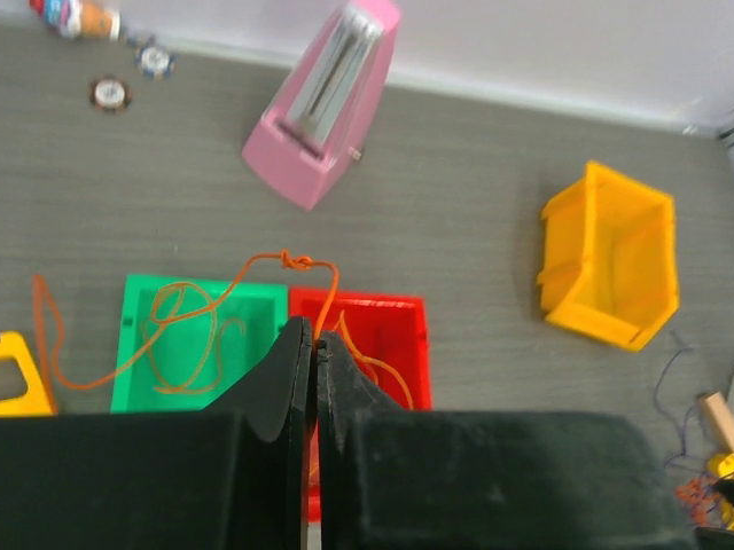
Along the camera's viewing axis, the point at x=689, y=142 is 79.2 centimetres out.
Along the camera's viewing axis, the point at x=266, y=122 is 44.6 centimetres out.
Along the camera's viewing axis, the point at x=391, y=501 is 3.1 centimetres out.
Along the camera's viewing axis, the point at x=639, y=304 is 58.1 centimetres out.
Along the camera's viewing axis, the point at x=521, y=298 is 57.4 centimetres out.
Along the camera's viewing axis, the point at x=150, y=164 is 45.9 centimetres out.
